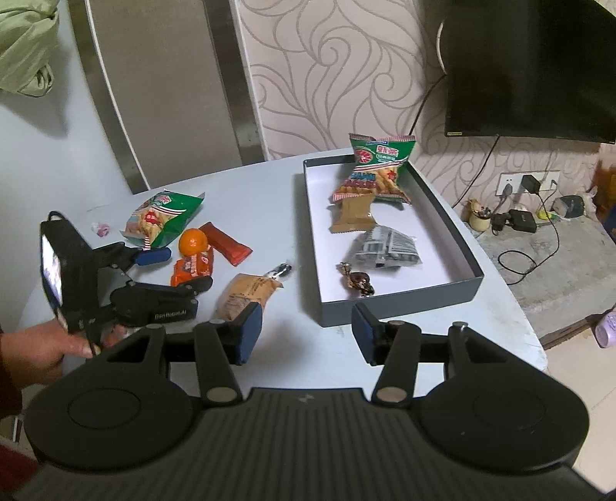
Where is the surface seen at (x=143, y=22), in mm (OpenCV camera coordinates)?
(-350, -470, 408)

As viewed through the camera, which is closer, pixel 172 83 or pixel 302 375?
pixel 302 375

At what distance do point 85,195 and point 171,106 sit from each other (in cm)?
42.1

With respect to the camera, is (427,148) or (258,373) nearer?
(258,373)

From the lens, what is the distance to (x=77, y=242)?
0.18 m

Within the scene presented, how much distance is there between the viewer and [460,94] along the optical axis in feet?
1.78

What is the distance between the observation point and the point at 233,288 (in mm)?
290

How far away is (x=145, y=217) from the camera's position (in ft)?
1.25

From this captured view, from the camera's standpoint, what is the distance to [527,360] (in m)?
0.21

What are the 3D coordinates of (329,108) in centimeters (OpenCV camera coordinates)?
(5.5, -32.2, 64.4)

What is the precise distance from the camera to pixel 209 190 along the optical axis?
0.54m

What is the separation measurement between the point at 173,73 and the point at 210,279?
1.568ft

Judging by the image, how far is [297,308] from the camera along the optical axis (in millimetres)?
308

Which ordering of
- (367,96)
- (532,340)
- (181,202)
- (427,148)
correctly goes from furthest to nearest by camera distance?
(427,148) → (367,96) → (181,202) → (532,340)

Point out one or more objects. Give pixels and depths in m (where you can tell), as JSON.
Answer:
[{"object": "green bag", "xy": [379, 170], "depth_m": 0.390}, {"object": "tan packet", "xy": [246, 293], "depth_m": 0.287}, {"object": "silver packet", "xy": [387, 245], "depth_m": 0.304}, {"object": "dark box", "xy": [458, 283], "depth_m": 0.257}, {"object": "television", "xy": [531, 66]}, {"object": "small wrapped sweet", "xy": [281, 270], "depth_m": 0.341}]

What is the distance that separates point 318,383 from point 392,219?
25.0 centimetres

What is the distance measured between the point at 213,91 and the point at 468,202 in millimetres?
824

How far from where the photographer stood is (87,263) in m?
0.19
